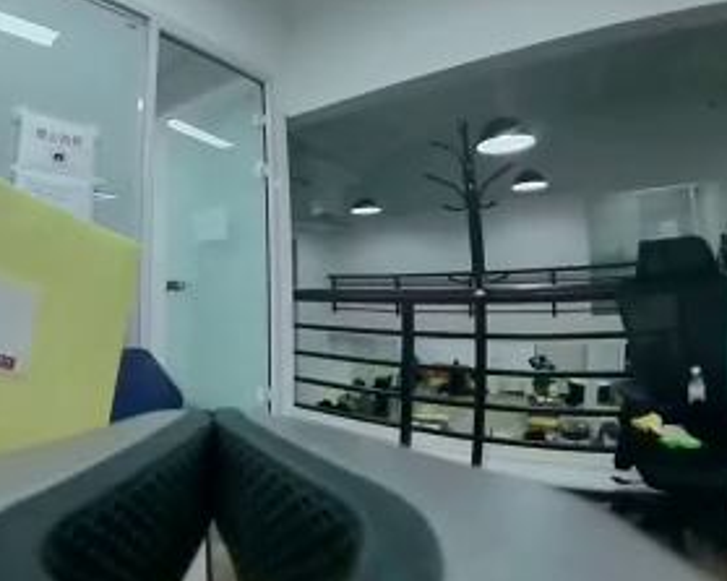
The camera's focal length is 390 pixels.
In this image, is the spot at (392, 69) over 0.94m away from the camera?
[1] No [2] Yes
2
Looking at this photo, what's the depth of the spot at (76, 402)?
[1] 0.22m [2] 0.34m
1
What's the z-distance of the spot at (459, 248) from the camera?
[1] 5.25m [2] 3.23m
1
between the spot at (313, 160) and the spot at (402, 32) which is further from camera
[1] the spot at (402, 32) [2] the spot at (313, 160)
2
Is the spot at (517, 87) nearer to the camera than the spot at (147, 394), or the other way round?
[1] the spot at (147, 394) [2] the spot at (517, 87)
1
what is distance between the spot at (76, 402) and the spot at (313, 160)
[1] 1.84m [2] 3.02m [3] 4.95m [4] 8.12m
3
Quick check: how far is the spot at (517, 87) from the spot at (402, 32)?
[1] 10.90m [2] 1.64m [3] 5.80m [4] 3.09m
2
